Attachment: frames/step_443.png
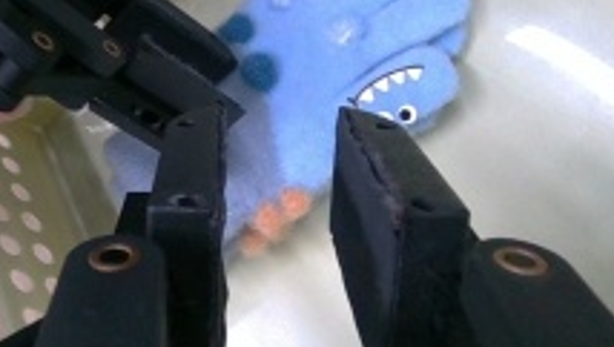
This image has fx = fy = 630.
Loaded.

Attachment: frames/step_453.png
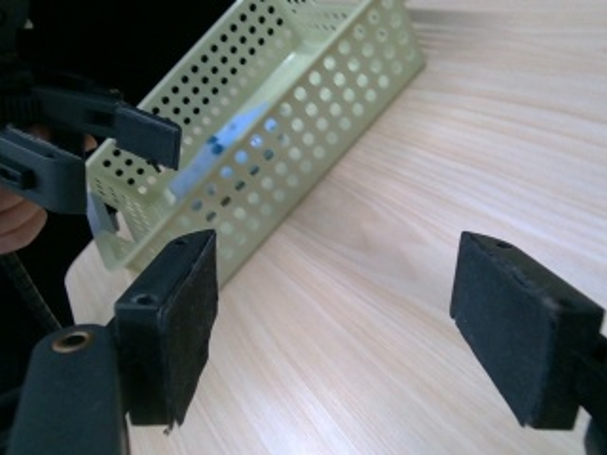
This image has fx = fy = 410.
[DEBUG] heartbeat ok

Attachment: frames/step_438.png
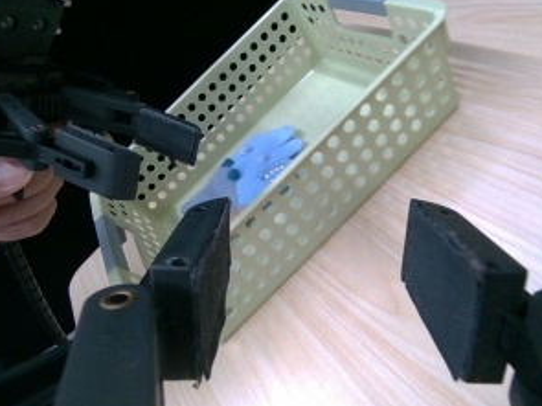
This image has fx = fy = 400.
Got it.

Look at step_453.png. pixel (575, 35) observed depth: 10.7 inches.
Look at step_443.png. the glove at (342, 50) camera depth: 8.0 inches.
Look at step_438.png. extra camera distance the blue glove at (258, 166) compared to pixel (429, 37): 4.6 inches.
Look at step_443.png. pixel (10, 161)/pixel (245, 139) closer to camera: Pixel (245, 139).
